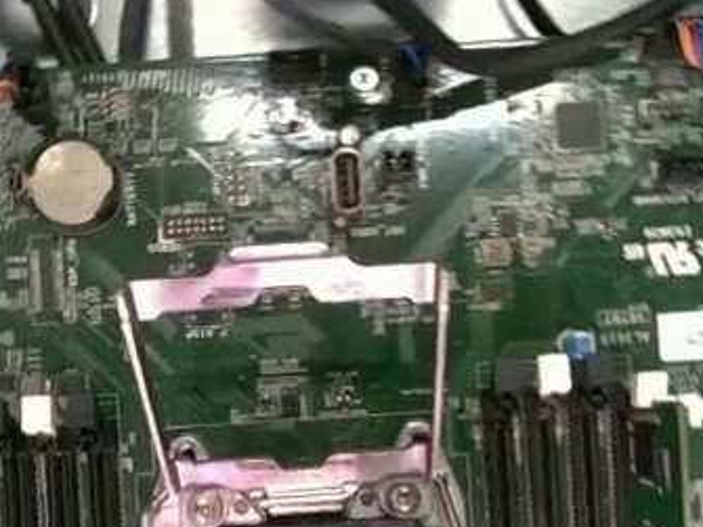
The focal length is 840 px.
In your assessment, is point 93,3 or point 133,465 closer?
point 133,465

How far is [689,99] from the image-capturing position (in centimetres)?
21.1

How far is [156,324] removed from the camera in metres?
0.200

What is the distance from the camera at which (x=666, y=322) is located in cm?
20.2

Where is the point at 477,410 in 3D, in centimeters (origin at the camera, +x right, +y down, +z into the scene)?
(3.0, 3.5, 19.7)

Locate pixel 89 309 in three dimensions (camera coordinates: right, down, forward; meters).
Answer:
(-0.063, 0.011, 0.199)

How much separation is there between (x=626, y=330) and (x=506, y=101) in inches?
2.47

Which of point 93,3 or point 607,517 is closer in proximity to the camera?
point 607,517

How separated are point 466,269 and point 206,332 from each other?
2.54 inches

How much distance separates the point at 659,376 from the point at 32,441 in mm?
142

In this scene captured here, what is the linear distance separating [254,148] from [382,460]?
0.266 feet

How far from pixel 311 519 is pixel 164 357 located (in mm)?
52

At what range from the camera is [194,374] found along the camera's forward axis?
0.198m

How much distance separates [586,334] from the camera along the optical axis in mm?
195

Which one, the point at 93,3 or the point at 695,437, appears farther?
the point at 93,3

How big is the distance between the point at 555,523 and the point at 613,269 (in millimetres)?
63

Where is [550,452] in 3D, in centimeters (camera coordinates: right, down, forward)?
(4.7, 4.5, 19.4)

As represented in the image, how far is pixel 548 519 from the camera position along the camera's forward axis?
0.192m

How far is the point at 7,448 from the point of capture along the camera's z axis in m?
0.183

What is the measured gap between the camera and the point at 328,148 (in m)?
0.206

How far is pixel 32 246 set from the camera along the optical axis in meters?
0.201
